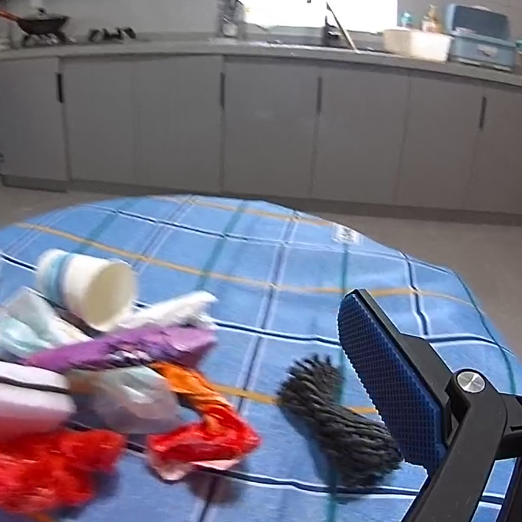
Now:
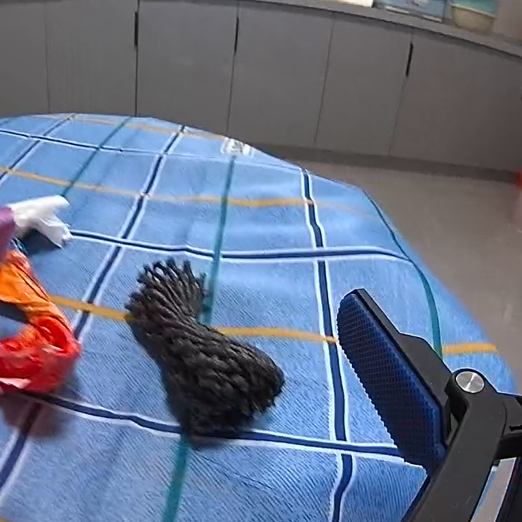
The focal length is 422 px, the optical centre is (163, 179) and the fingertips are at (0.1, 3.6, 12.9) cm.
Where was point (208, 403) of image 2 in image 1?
[357, 471]
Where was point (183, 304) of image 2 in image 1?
[328, 392]
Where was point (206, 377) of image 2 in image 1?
[359, 452]
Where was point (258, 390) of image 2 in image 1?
[391, 458]
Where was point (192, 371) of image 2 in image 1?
[346, 448]
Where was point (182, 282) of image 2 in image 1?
[326, 373]
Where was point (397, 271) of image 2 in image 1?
[486, 352]
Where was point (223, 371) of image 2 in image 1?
[373, 447]
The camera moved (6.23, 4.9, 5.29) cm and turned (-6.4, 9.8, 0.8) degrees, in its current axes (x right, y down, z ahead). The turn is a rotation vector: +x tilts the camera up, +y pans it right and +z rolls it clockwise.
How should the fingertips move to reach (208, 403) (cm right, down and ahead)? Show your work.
In image 1: (357, 471)
Lens distortion: too large to triangulate
Depth by eye ≈ 16.2 cm
Right of the camera ≈ 2.0 cm
Down from the camera ≈ 9.7 cm
Offset = (right, down, depth) - fingertips = (2.0, 9.7, 16.2) - (0.1, 3.6, 12.9) = (1.9, 6.1, 3.3) cm
Between the fingers? no
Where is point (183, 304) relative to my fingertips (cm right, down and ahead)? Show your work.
In image 1: (328, 392)
Lens distortion: too large to triangulate
Depth by eye ≈ 23.3 cm
Right of the camera ≈ 1.2 cm
Down from the camera ≈ 7.2 cm
Offset = (right, down, depth) - fingertips = (1.2, 7.2, 23.3) - (0.1, 3.6, 12.9) = (1.1, 3.6, 10.4) cm
Between the fingers? no
